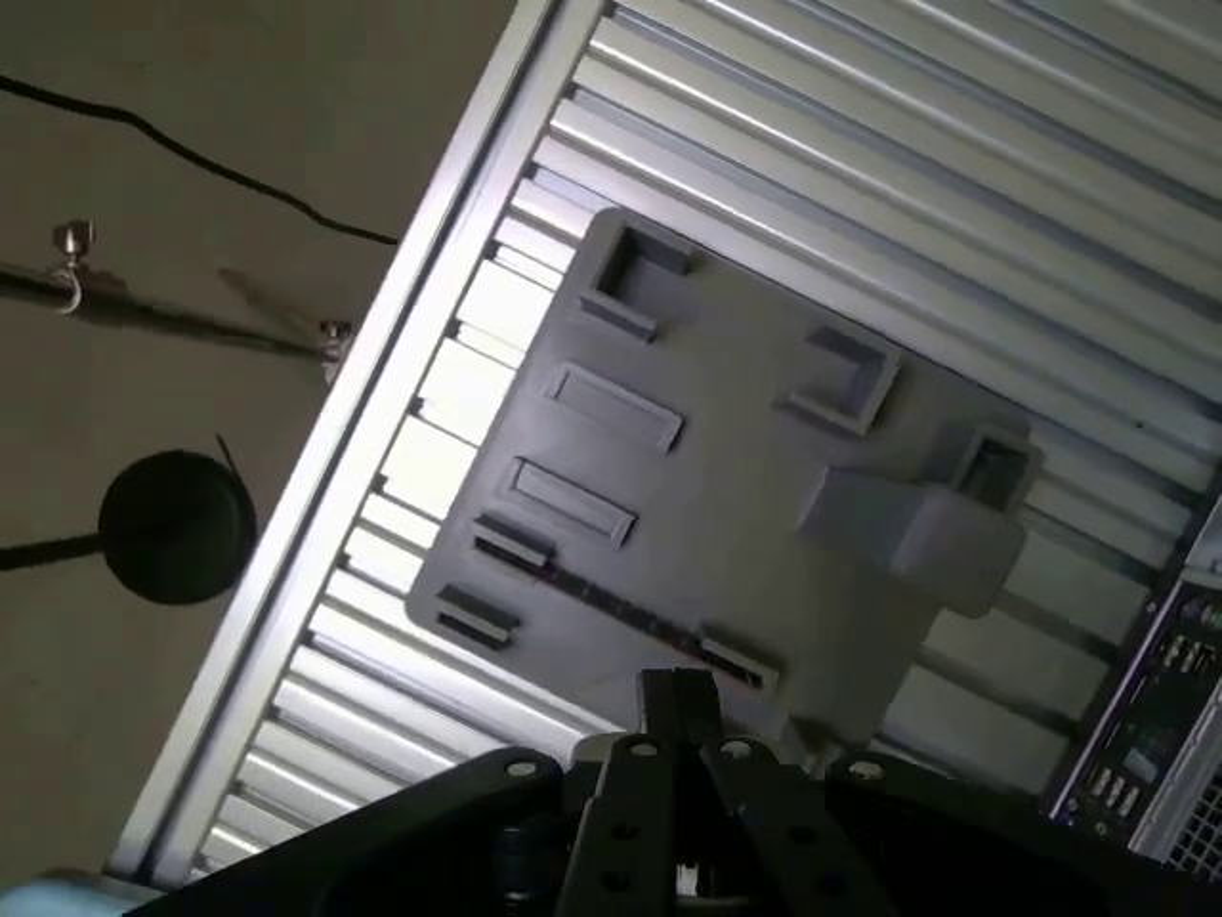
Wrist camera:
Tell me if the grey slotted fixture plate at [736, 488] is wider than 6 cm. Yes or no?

yes

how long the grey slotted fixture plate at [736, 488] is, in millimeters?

close to 217 mm

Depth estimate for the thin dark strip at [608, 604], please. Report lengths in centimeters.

Looks like 32.7 cm.

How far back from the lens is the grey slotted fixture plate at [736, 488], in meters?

That's 0.333 m.

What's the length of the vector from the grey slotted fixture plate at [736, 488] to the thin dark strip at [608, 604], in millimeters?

I get 76 mm.

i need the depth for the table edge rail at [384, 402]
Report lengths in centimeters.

Around 34.3 cm.

